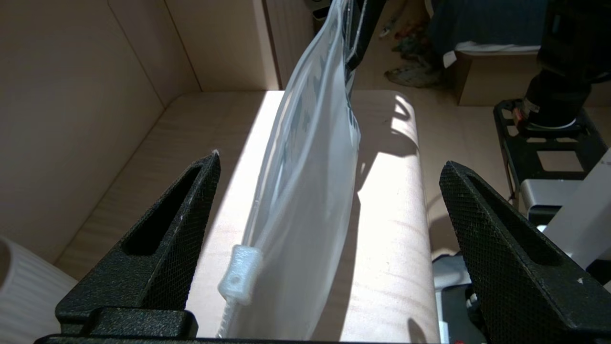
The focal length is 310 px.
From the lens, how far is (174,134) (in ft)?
1.39

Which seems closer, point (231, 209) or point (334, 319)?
point (334, 319)

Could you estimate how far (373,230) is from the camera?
295 mm

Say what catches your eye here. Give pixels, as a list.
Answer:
- bag [305, 166]
- white zip slider [240, 275]

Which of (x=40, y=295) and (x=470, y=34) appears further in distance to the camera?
(x=470, y=34)

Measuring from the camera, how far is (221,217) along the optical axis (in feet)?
1.07

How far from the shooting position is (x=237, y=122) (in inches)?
16.90

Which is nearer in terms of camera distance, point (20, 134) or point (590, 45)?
point (20, 134)

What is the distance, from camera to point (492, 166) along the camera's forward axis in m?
1.18

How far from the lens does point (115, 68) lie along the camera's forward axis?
371 mm

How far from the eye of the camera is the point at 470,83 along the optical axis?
1294 millimetres

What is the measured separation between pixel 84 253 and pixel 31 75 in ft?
0.57

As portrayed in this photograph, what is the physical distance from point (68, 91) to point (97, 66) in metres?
0.05

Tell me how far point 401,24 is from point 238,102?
1.80 m

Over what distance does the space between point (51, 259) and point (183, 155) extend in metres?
0.17

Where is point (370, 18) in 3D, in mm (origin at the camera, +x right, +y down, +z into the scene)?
(47, -115, 222)

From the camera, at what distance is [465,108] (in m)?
1.40

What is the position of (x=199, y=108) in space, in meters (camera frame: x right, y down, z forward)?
(-0.155, -0.104, 0.459)
